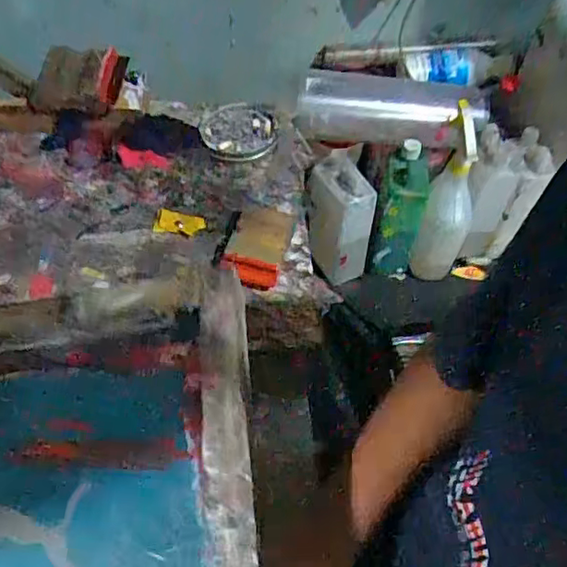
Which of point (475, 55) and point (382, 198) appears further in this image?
point (475, 55)

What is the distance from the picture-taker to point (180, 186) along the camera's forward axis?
0.69 m

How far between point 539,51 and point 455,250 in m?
0.34

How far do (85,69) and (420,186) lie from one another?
471mm

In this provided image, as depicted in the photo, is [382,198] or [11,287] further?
[382,198]

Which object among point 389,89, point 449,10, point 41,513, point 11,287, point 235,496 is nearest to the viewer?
point 235,496

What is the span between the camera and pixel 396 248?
93.9 cm

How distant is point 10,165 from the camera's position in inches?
28.00

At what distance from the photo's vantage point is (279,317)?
0.60 m

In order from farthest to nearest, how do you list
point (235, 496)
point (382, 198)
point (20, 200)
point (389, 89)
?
point (389, 89) > point (382, 198) > point (20, 200) > point (235, 496)

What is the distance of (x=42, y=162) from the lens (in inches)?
28.08

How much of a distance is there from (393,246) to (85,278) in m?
0.50

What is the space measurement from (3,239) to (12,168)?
11.7 centimetres

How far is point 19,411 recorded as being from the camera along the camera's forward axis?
434 mm

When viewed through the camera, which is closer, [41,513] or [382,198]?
[41,513]

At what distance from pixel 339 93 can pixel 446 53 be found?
10.31 inches

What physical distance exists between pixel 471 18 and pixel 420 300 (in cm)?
57.3

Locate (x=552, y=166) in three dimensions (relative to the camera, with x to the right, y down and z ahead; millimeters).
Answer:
(397, -172, 883)

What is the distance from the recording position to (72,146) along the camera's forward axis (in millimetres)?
696

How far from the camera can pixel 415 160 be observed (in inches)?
34.15

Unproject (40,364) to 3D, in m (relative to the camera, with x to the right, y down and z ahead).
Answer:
(-0.184, 0.061, 0.444)

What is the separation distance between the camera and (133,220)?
0.66 m

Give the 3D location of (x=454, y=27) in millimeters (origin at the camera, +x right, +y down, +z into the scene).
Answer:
(324, -484, 1133)
